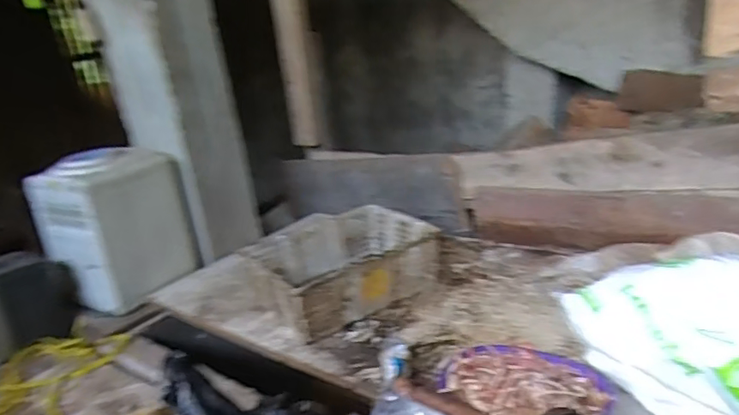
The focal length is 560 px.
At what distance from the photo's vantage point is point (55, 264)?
162.4cm

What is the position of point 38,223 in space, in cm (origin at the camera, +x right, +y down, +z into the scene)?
(-101.2, 4.8, 169.9)

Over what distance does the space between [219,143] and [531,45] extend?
163.4cm

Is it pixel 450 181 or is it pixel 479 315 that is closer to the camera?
pixel 479 315

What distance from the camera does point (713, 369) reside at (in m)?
0.948

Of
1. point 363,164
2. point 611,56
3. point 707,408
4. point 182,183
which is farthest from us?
point 611,56

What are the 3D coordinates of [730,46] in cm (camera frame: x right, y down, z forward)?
(84.0, -37.4, 129.3)

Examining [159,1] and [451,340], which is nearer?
[451,340]

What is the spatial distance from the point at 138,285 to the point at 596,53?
2133mm

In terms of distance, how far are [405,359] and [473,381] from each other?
17.7cm

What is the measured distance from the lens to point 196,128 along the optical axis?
175.1cm

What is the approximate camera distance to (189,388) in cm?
87.5

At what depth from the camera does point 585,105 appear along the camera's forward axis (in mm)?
2673

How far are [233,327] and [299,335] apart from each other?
0.201 metres

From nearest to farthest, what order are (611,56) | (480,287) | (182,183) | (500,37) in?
(480,287)
(182,183)
(611,56)
(500,37)

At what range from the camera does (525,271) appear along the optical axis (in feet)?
4.996

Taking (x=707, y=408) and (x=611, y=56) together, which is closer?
(x=707, y=408)

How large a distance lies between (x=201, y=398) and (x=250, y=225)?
1.127 m

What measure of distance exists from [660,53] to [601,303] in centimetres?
168.4

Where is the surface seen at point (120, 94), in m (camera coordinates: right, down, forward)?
(-0.810, -0.367, 1.809)

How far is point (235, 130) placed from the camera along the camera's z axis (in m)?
1.870

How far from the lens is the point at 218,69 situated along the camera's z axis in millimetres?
1793

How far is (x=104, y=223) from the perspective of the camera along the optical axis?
1.502 m
